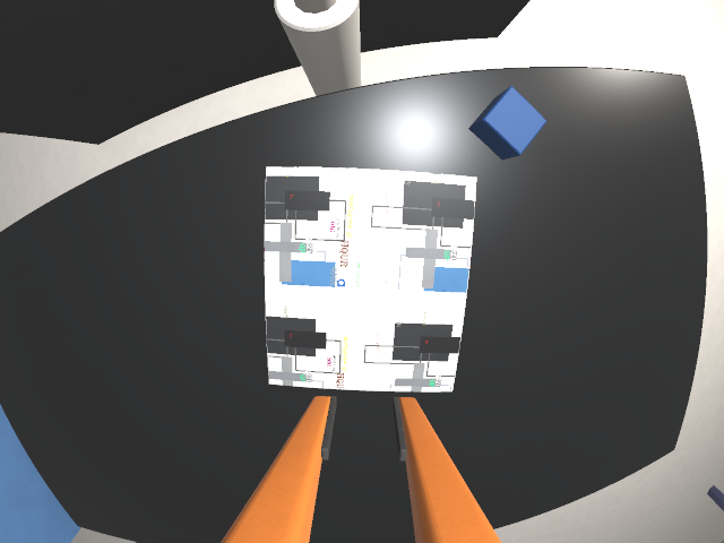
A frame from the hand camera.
- How far in front of the end effector tip, along its axis, is the cube at x=508, y=125?
- Projected onto the approach axis, the distance from the fingertips to the cube at x=508, y=125 comes to 7.4 in.
- What up/down adjustment of the end effector, in its own frame, centers it on the box at x=365, y=277?
- In the wrist camera image, the vertical offset of the box at x=365, y=277 from the gripper's pointing line is 0.6 in up.
- If I'm the end effector, what's the offset to point x=365, y=419 from my fingertips?
- The move that takes the tool tip to point x=365, y=419, in its own frame, is 0.0 in right, 6.8 in down and 9.6 in forward.
- How far do I need to slide sideways to line up with the cube at x=508, y=125?
- Measured left/right from the fingertips, the cube at x=508, y=125 sits 5.2 in right.
